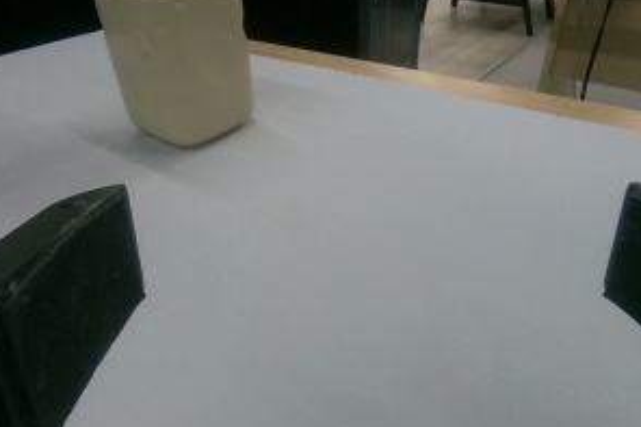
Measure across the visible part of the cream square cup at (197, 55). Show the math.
Physical size ~ 9.6 cm
Endpoints: (115, 69), (248, 48)
Size in the image = sqrt((248 - 115)**2 + (69 - 48)**2) = 135 px
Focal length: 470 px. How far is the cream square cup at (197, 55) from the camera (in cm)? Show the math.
Depth = focal length * physical size / size in the image = 470 * 9.6 / 135 = 33.4 cm
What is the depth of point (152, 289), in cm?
23.4
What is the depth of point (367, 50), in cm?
173.6
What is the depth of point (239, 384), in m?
0.189
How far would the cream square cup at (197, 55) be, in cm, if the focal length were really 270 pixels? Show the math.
Depth = focal length * physical size / size in the image = 270 * 9.6 / 135 = 19.2 cm
